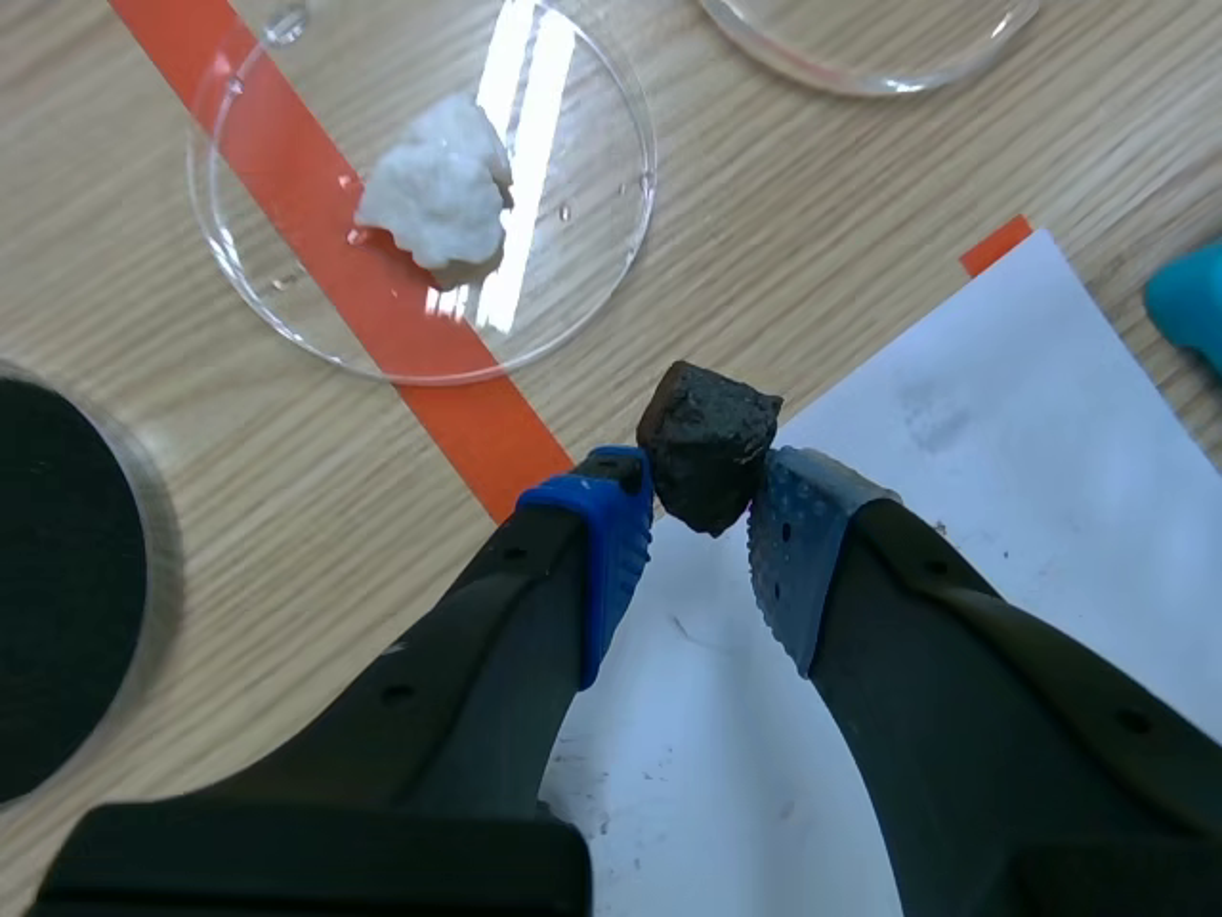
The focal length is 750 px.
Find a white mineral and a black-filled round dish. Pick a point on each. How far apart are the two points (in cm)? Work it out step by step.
White mineral: pixel (442, 188), depth ≈ 14.2 cm
Black-filled round dish: pixel (56, 572), depth ≈ 14.0 cm
Difference in the image plane ≈ 10.3 cm
Depth difference = 14.2 - 14.0 = 0.2 cm
Distance = √(difference in the image plane² + depth difference²) = √(10.3² + 0.2²) = 10.3 cm
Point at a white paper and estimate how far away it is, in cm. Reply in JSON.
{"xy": [993, 499], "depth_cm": 16.1}
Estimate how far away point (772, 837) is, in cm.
15.1
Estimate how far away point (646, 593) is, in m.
0.153
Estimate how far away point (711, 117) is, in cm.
16.4
